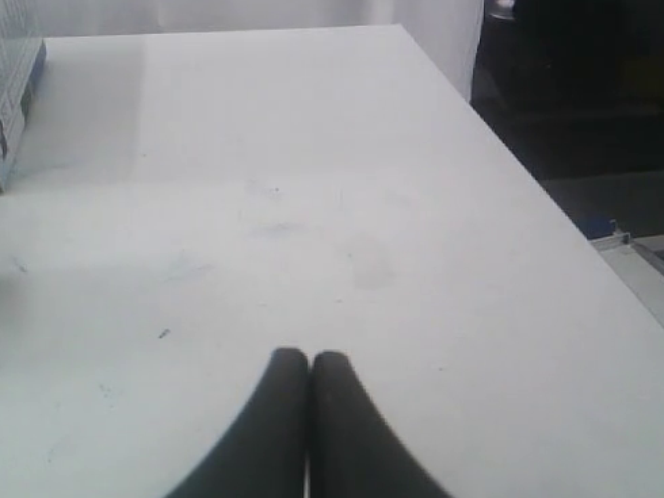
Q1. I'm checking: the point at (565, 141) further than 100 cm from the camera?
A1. yep

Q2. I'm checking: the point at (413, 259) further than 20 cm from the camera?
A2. yep

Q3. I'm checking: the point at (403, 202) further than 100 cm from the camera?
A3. nope

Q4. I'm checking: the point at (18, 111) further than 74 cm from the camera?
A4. nope

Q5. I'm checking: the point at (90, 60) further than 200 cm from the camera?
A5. nope

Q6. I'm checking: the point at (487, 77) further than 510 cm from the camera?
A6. nope

